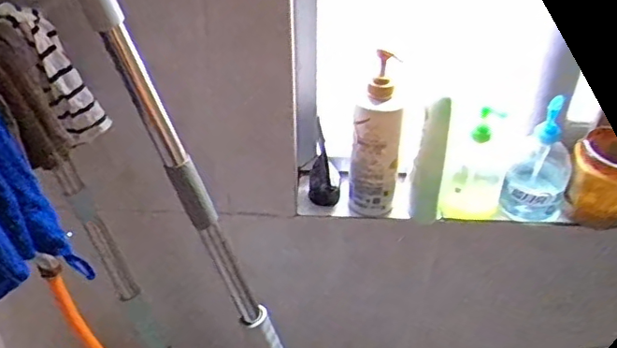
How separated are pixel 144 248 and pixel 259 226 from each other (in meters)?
0.165

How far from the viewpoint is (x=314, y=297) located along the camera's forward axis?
91.5cm

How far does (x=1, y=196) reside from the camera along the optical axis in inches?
18.00

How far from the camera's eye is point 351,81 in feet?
2.514

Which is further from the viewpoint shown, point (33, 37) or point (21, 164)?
point (33, 37)

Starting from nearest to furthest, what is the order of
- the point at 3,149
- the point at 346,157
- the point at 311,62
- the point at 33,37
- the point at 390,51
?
the point at 3,149 < the point at 33,37 < the point at 390,51 < the point at 311,62 < the point at 346,157

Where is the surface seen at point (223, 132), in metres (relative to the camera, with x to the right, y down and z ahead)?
(-0.111, -0.054, 0.746)

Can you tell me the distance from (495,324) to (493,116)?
374mm

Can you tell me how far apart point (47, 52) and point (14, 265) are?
20.4cm

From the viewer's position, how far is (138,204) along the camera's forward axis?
0.765 metres

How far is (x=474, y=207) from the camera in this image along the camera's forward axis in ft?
2.601

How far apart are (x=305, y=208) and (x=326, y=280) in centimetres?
14.1

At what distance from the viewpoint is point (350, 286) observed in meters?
0.896

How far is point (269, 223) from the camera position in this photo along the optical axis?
82.0 cm

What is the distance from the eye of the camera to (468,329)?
3.055ft

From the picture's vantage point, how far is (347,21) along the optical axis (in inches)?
25.88

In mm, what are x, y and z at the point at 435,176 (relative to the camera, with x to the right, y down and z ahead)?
(184, 3, 828)

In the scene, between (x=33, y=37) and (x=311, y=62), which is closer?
(x=33, y=37)

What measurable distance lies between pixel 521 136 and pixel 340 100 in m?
0.256

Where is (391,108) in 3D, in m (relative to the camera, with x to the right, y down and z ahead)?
(0.106, -0.084, 0.734)

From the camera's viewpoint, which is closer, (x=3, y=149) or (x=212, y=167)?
(x=3, y=149)

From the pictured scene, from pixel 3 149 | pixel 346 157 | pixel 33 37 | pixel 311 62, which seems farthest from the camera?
pixel 346 157

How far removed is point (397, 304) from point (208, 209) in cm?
42.2
